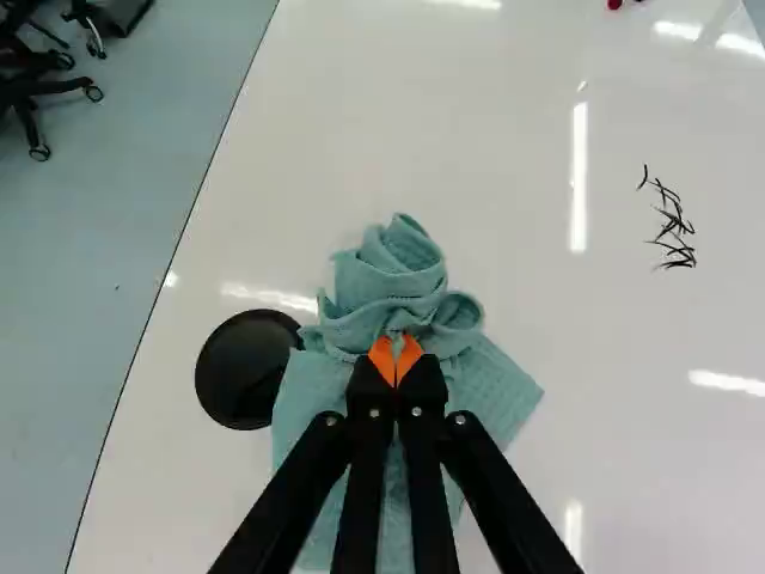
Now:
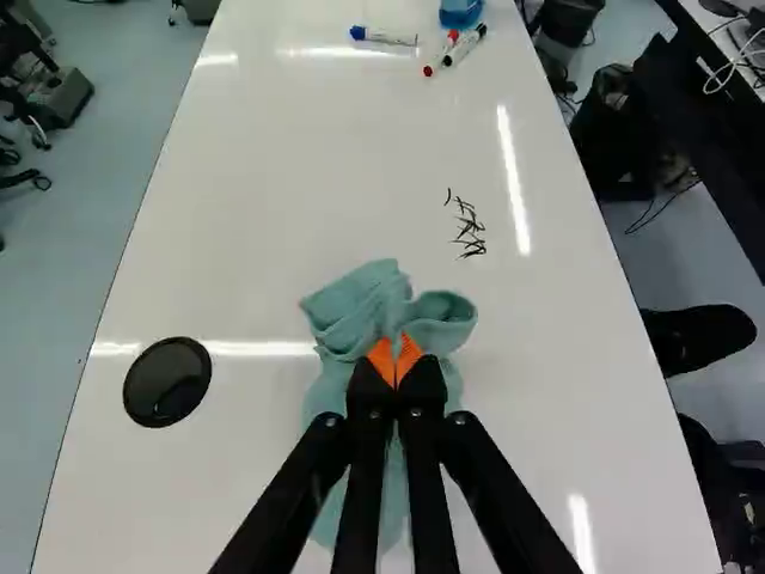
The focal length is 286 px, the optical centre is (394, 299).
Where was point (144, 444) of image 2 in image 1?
[219, 449]
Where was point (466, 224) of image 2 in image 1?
[669, 220]
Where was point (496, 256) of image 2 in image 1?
[709, 272]
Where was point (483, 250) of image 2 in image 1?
[692, 262]
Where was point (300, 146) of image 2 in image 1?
[439, 74]
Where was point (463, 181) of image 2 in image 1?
[664, 158]
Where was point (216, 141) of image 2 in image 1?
[328, 52]
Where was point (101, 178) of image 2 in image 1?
[156, 98]
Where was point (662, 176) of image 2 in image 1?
out of view
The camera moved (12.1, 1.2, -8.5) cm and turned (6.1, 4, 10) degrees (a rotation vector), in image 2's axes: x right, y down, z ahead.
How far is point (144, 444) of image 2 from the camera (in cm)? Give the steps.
In image 1: (219, 449)
Lens distortion: small
Without the rotation = (219, 449) rotated by (-6.1, -4, -10) degrees = (212, 533)
Disparity in y = 533 - 444 = 89 px
Pixels from centre = 533 - 299 = 234 px
Depth = (focal length × move down - pixels from centre × move ahead) / disparity = (286 × 1.2 - 234 × (-8.5)) / 89 = (343.2 - (-1989)) / 89 = 2332.2 / 89 = 26.2 cm
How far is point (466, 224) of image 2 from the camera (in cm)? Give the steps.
In image 1: (669, 220)
Lens distortion: small
Without the rotation = (669, 220) rotated by (-6.1, -4, -10) degrees = (612, 215)
Disparity in x = 612 - 466 = 146 px
Pixels from centre = 612 - 394 = 218 px
Depth = (focal length × move right - pixels from centre × move ahead) / disparity = (286 × 12.1 - 218 × (-8.5)) / 146 = (3460.6 - (-1853)) / 146 = 5313.6 / 146 = 36.4 cm
